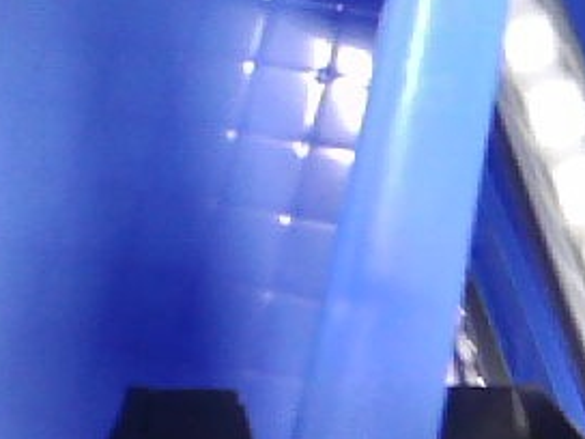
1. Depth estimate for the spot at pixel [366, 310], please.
11.6 cm
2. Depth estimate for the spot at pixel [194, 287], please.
27.9 cm
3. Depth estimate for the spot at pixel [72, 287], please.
28.2 cm
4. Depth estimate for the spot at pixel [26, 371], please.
27.3 cm
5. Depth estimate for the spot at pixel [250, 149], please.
30.0 cm
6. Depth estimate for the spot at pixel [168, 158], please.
29.6 cm
